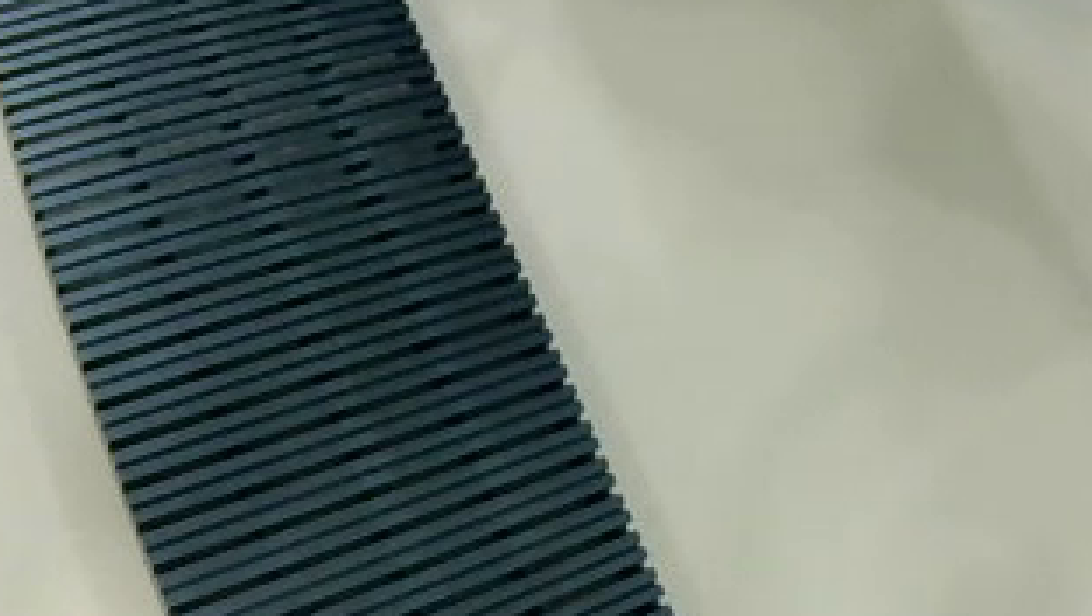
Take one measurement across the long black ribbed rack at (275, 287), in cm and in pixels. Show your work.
Physical size ≈ 17.4 cm
Endpoints: (84, 372), (484, 195)
Apparent size = √((484 − 84)² + (372 − 195)²) = 437 px
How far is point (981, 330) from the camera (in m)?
0.609
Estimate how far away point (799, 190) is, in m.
0.599
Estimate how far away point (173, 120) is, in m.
0.481
